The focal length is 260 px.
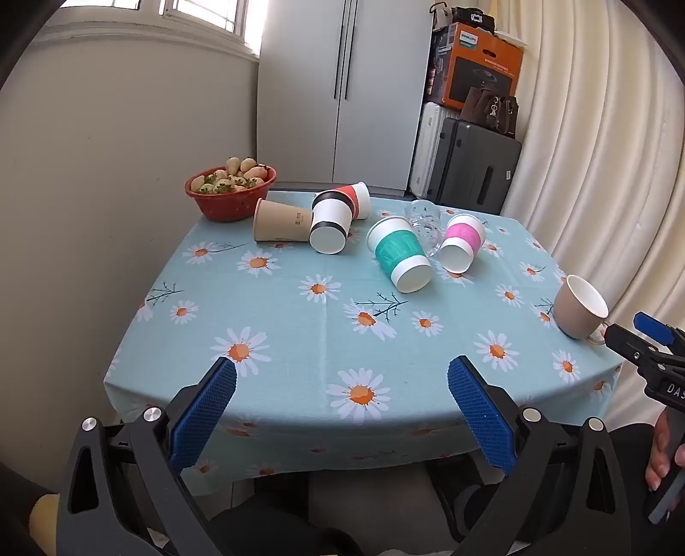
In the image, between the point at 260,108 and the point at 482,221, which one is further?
the point at 260,108

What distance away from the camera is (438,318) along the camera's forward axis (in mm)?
329

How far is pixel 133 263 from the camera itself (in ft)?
1.841

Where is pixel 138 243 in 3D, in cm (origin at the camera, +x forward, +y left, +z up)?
(57.2, 57.9, 12.1)

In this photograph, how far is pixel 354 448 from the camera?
271 mm

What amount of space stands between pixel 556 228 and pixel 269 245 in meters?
1.206

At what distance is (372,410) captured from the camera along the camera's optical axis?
22.9 centimetres

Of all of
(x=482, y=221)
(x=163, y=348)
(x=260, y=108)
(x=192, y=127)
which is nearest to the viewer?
(x=163, y=348)

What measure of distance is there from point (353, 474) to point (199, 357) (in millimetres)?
475

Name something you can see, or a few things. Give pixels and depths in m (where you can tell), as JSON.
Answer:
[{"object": "red cup", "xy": [353, 198], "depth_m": 0.456}, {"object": "teal-sleeved cup", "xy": [400, 255], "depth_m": 0.336}, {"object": "curtain", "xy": [600, 171]}, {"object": "pink-sleeved cup", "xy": [461, 244], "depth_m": 0.376}, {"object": "white cabinet", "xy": [343, 90], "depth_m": 1.263}, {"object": "beige mug", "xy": [579, 306]}]

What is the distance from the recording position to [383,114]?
136.9 centimetres

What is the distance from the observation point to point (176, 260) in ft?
1.198

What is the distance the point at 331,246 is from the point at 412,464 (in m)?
0.544

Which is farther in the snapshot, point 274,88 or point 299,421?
point 274,88

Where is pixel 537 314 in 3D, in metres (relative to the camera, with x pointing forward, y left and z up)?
(0.352, -0.319, -0.046)

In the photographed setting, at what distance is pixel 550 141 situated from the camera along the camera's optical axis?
32.20 inches

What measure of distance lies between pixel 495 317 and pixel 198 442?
38.3cm

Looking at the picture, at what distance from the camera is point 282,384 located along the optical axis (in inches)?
9.53
